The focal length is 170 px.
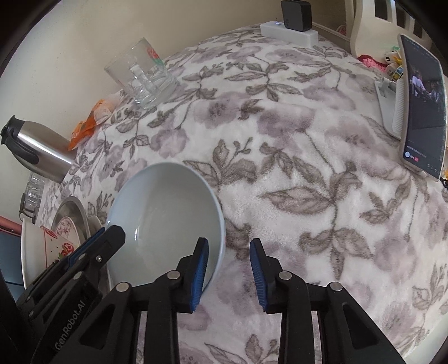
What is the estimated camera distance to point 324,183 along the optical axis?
13.3 cm

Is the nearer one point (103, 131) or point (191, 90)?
point (191, 90)

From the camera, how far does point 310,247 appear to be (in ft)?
0.406

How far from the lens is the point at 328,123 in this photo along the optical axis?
145mm

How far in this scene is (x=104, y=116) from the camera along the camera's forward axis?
0.285 metres

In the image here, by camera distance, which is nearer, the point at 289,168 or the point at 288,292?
the point at 288,292

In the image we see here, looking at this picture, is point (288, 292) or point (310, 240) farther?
point (310, 240)

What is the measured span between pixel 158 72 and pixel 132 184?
19.5cm

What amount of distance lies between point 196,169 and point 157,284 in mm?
129

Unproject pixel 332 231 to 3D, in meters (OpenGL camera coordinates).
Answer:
(0.087, -0.028, -0.121)

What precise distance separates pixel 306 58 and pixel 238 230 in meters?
0.274

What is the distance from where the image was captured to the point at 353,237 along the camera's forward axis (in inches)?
4.46

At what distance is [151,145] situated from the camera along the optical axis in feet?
0.698

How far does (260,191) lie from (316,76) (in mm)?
187

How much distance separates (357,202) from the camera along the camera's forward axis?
0.391ft

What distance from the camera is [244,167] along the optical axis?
161 millimetres

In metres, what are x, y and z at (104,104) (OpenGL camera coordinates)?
(-0.284, 0.216, -0.277)

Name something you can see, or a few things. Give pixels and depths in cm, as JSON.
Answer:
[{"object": "fluffy floral cloth", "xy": [294, 145], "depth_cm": 15.1}]
